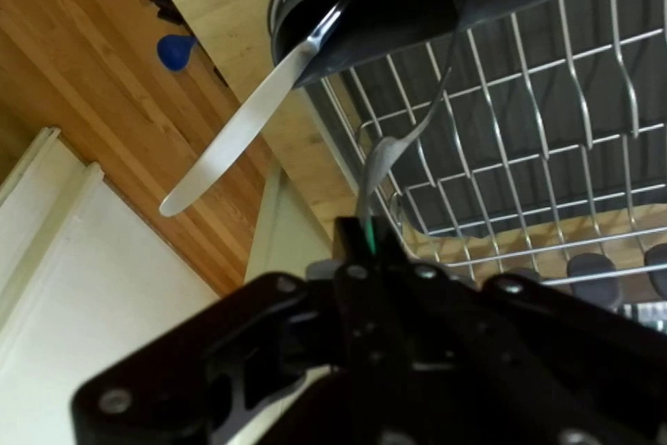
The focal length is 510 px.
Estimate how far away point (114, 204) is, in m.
1.939
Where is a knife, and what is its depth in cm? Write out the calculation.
Pixel: (241, 125)
Edges: (169, 216), (345, 6)
Apparent size = sqrt((345 - 169)**2 + (216 - 6)**2) = 274 px
True size ~ 16.6 cm
Distance from the camera = focal length * true size / apparent size = 510 * 16.6 / 274 = 30.9 cm
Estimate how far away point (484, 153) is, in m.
0.455
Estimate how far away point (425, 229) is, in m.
0.535
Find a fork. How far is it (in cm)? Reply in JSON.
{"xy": [386, 150], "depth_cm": 18.4}
